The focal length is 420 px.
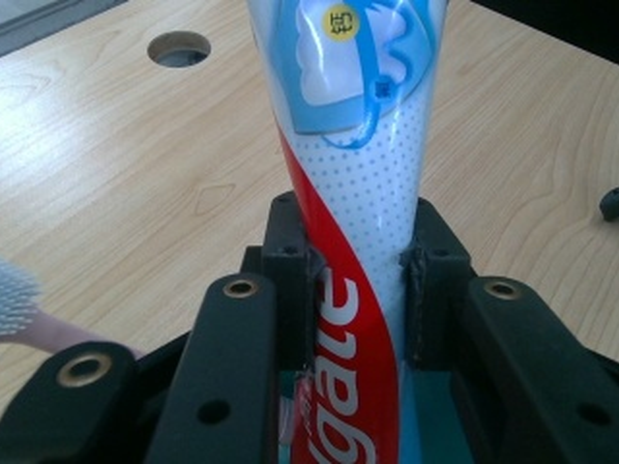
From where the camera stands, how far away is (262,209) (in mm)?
254

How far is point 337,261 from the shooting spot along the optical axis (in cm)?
8.6

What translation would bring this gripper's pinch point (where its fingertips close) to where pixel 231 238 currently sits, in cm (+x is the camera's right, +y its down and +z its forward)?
(-5.8, 0.2, 13.0)

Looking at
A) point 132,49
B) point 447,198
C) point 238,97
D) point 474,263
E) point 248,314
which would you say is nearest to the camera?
point 248,314

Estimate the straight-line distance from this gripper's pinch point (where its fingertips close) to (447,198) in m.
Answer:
0.17

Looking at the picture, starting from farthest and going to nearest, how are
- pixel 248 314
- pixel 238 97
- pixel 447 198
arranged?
pixel 238 97 → pixel 447 198 → pixel 248 314

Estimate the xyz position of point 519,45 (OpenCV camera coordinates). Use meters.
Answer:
(0.190, -0.169, 0.372)

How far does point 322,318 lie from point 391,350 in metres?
0.02

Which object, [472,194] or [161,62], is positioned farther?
[161,62]

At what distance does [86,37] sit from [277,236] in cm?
34.0

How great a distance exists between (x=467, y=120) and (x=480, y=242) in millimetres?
109

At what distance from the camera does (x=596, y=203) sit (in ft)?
0.89

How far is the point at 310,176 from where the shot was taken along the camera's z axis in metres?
0.08

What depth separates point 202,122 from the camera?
0.29m

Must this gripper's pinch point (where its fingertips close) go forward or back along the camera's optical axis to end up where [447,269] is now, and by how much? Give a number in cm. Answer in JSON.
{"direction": "back", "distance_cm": 3.0}

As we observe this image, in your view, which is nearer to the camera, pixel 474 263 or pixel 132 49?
pixel 474 263

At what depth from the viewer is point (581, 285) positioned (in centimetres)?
23.7

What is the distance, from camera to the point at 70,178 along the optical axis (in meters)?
0.26

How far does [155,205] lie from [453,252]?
208 millimetres

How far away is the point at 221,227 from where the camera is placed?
24.6 centimetres

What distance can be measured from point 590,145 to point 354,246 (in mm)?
304

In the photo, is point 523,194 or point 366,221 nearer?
point 366,221

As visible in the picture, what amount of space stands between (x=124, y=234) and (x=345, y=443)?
0.621ft

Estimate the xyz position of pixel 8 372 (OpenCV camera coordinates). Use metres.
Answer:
(-0.138, 0.064, 0.195)

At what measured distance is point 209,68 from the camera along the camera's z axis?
0.33 m

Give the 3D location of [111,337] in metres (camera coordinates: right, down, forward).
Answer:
(-0.097, 0.051, 0.207)

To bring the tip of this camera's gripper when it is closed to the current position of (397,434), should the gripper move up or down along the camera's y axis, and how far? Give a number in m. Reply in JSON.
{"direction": "down", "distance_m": 0.043}
